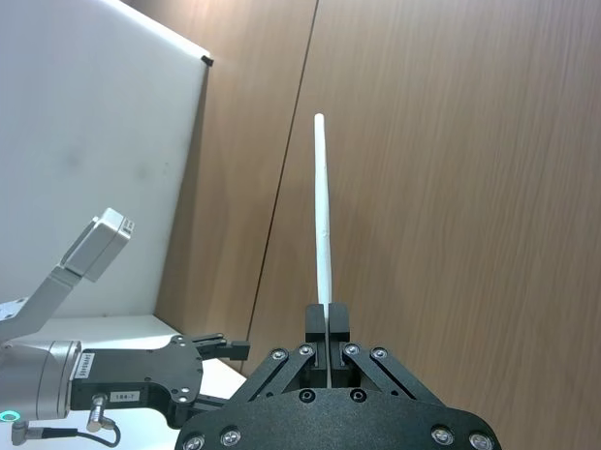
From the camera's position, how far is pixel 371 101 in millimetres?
607

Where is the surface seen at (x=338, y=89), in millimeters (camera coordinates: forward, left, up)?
(654, -66, 234)

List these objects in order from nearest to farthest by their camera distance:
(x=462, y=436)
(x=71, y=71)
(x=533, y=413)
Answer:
1. (x=462, y=436)
2. (x=533, y=413)
3. (x=71, y=71)

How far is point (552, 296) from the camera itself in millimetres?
418

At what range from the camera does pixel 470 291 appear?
0.476 m

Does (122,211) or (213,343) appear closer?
(213,343)

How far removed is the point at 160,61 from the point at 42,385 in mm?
731

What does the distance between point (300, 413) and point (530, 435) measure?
1.438 feet

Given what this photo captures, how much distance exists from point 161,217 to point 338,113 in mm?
504

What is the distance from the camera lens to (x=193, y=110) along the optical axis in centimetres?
90.4

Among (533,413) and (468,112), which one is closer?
(533,413)

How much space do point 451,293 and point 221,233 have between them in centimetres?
49.8

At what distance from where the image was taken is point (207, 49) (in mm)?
932

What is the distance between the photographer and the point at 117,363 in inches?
12.25

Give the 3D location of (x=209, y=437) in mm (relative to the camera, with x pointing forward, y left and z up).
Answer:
(100, 24, -57)

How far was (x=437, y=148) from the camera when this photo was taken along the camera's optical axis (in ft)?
1.728

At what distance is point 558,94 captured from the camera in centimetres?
43.6
